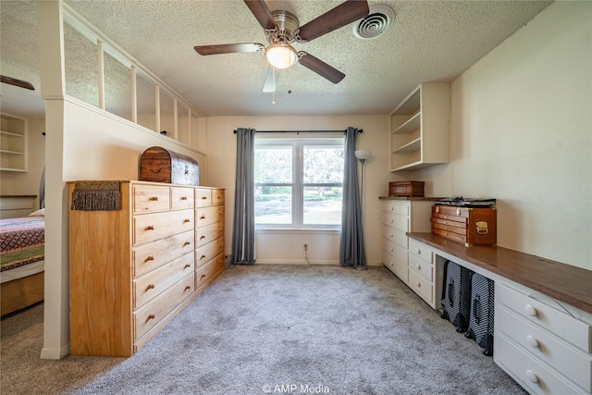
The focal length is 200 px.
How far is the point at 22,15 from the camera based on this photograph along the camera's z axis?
146 centimetres

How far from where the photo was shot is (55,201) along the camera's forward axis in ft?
4.50

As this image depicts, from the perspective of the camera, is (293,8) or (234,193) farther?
(234,193)

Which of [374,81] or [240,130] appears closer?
[374,81]

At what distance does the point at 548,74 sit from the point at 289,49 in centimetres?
176

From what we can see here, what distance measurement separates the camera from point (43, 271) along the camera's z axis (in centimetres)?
207

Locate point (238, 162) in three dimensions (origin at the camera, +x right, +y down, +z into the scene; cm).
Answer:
(-91, -56, 322)

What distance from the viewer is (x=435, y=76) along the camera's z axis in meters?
2.22

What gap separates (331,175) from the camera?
3.40m

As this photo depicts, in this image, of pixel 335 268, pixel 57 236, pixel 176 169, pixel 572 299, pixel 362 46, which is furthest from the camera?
pixel 335 268

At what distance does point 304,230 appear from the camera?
3.32m

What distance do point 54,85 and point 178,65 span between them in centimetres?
100

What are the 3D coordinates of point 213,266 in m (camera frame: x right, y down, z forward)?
(-1.07, 0.90, 2.64)

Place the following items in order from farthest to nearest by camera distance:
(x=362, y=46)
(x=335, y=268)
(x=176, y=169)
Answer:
(x=335, y=268)
(x=176, y=169)
(x=362, y=46)

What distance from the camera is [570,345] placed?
908 millimetres

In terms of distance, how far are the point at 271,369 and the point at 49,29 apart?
2666 millimetres

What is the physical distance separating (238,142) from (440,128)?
108 inches

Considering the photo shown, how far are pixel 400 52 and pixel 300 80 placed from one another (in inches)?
39.2

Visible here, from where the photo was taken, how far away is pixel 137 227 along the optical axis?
4.81ft

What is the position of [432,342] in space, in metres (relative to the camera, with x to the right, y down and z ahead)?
(1.03, 1.10, 1.54)

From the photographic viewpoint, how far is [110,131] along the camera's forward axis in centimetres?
173

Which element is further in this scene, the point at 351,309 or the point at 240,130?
the point at 240,130

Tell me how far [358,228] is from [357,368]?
203cm
